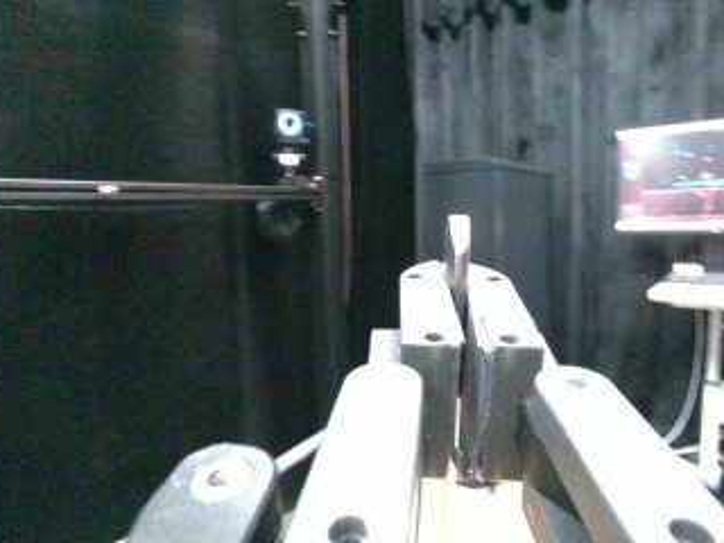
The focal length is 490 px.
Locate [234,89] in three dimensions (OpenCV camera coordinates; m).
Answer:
(-0.352, -0.509, 1.410)

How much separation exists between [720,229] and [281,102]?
1448 mm

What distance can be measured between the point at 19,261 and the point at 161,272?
0.296 meters

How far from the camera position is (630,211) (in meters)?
1.646

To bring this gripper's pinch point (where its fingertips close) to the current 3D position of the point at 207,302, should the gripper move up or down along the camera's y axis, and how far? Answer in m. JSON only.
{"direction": "down", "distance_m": 0.076}

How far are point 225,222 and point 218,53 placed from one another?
1.502 ft

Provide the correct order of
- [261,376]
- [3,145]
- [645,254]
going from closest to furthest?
1. [3,145]
2. [261,376]
3. [645,254]

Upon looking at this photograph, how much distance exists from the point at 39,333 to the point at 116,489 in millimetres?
416

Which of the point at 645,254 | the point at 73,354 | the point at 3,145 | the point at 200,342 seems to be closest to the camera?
the point at 3,145

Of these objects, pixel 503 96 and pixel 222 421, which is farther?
pixel 503 96

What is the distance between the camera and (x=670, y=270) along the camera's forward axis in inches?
69.33

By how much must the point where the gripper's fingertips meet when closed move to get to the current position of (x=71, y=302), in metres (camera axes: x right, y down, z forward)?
(-0.650, 0.060, 1.023)

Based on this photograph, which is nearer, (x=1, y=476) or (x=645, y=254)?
(x=1, y=476)

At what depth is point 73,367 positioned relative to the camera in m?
1.143

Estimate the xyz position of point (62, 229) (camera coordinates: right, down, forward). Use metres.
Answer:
(-0.638, -0.090, 1.114)

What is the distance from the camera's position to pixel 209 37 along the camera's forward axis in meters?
1.348

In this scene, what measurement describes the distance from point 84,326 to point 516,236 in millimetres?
1313

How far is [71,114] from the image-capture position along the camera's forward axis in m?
1.109

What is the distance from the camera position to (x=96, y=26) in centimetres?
114.2

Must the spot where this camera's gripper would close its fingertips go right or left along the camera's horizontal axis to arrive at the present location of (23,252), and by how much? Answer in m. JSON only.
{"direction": "left", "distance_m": 0.704}

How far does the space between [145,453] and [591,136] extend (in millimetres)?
1910

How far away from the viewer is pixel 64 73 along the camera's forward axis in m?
1.099

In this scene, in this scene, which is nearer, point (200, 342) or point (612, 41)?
point (200, 342)

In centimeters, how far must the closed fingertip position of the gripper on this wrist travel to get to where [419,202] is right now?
142.6

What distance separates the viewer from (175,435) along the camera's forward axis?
1319 mm

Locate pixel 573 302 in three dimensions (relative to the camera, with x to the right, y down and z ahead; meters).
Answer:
(0.906, 0.131, 2.024)

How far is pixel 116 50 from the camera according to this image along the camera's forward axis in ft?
3.851
